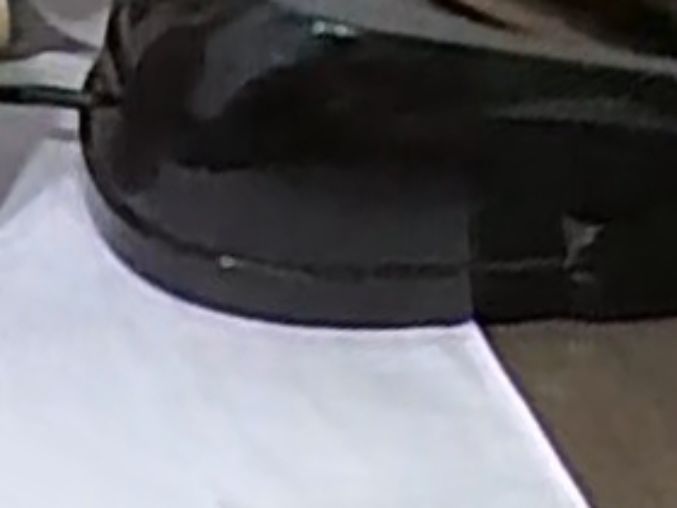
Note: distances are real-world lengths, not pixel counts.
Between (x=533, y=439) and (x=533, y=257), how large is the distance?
0.06 m

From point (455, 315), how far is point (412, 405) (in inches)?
1.41

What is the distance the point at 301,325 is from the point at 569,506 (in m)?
0.10

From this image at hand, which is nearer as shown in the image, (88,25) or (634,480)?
(634,480)

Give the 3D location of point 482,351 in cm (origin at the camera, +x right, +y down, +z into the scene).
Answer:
(4.1, 2.8, 50.9)

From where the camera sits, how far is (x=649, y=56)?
502 millimetres

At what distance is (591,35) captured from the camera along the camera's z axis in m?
0.49

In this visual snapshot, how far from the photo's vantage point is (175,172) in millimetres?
544

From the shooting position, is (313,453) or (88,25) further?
(88,25)

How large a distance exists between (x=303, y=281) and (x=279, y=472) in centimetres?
6.3

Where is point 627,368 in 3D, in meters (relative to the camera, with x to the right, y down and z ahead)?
(0.082, 0.032, 0.508)

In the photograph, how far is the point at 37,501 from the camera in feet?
1.50

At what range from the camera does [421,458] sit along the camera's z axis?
474 mm

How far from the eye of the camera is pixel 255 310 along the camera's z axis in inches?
20.30

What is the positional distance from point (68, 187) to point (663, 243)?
0.608 ft

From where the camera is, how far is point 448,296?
51.0cm

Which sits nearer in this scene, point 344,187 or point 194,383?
point 194,383

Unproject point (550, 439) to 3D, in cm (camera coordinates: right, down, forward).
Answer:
(5.7, 5.0, 48.7)

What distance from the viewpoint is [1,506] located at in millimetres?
457

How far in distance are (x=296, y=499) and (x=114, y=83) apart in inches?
6.02

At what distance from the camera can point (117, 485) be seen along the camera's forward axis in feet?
1.53
